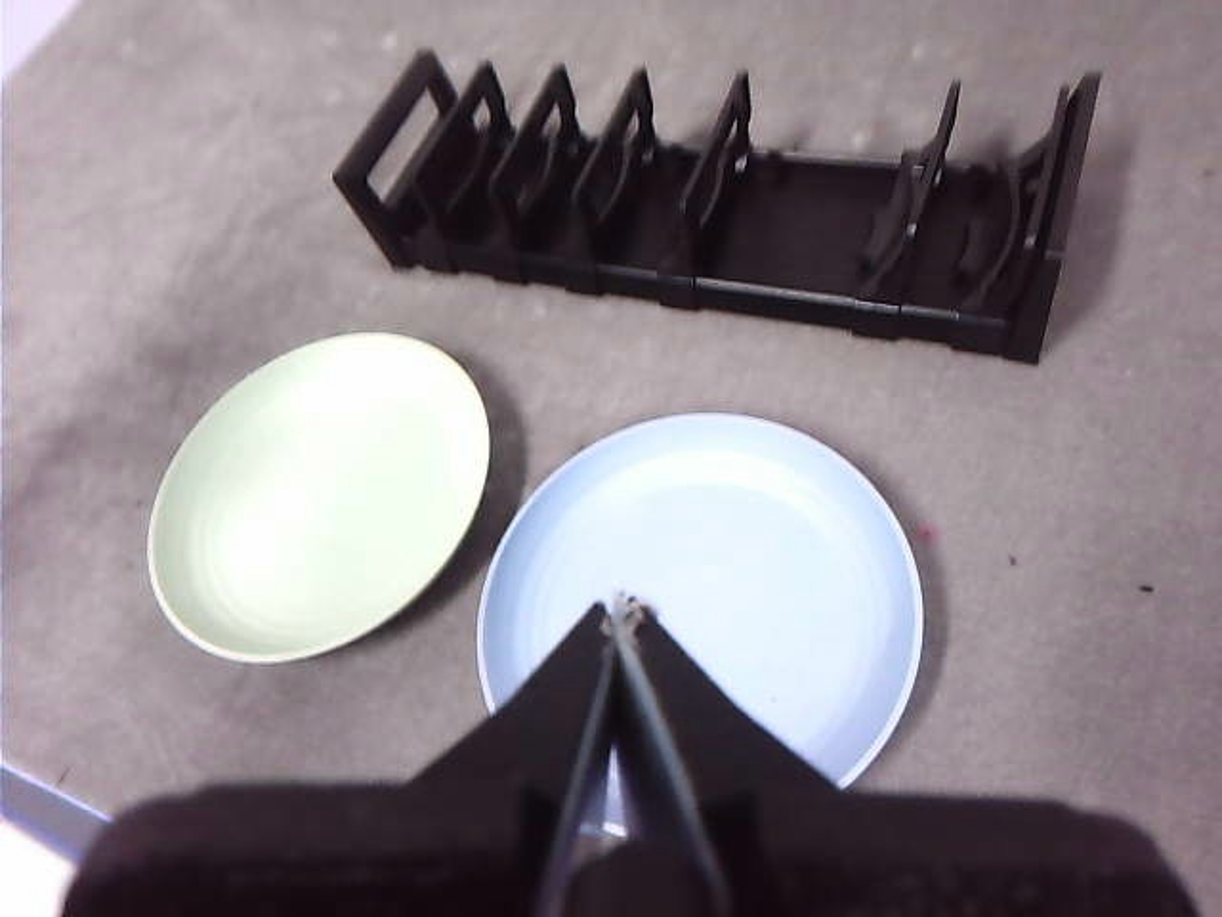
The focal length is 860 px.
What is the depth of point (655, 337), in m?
0.498
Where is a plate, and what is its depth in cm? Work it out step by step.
Position in the image: (316, 501)
Edges: (182, 633), (454, 362)
Apparent span = sqrt((454 - 182)^2 + (633 - 362)^2) = 384 px
Physical span: about 20.0 cm
Depth = focal length * physical span / apparent span = 860 * 20.0 / 384 = 44.8 cm
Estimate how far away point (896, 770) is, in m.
0.355
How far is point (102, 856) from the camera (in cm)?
5.2
